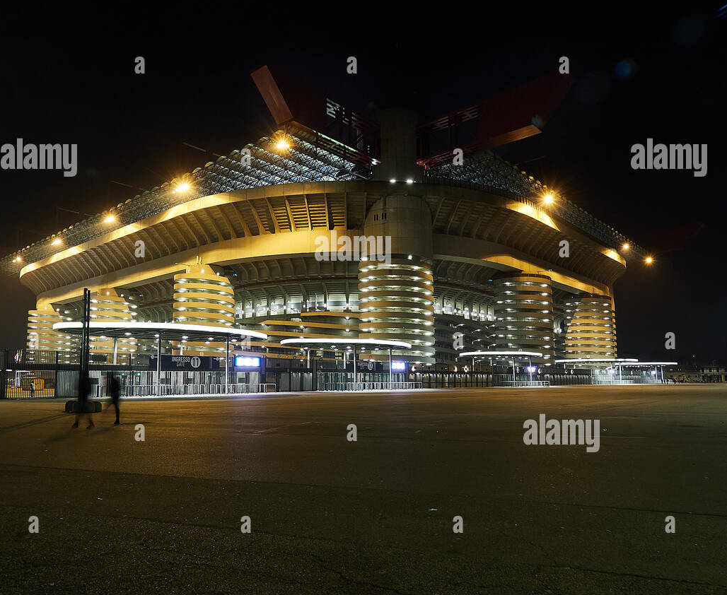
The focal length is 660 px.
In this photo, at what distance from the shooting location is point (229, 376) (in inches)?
1702

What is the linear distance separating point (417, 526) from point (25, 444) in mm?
8612

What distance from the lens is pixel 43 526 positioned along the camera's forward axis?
4.94 meters

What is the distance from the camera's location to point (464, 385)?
240 feet

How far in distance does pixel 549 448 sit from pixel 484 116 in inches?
2789

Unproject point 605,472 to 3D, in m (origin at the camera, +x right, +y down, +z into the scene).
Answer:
(2.81, 2.03, 7.71)

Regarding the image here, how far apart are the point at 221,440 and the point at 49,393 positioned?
36039mm

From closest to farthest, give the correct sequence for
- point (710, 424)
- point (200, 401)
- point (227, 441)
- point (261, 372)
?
point (227, 441), point (710, 424), point (200, 401), point (261, 372)

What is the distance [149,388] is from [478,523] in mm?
35213

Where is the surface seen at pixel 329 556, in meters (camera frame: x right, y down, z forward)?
(-0.21, 1.62, 4.13)

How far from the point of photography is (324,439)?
471 inches

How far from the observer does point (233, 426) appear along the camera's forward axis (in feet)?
48.8

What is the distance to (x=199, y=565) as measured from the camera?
12.9 feet

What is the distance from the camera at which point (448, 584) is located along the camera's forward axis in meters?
3.62

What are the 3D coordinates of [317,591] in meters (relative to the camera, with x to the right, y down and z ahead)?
(-0.25, 1.57, 3.54)

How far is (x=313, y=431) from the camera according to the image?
13606mm

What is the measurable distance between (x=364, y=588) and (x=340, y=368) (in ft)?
178

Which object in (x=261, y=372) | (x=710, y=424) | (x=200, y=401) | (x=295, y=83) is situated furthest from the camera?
(x=295, y=83)

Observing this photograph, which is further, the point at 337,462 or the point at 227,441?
the point at 227,441

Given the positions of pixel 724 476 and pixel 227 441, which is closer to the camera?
pixel 724 476

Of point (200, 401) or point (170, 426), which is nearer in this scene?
point (170, 426)

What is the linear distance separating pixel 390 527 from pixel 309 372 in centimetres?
4419

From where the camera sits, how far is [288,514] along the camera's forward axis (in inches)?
213
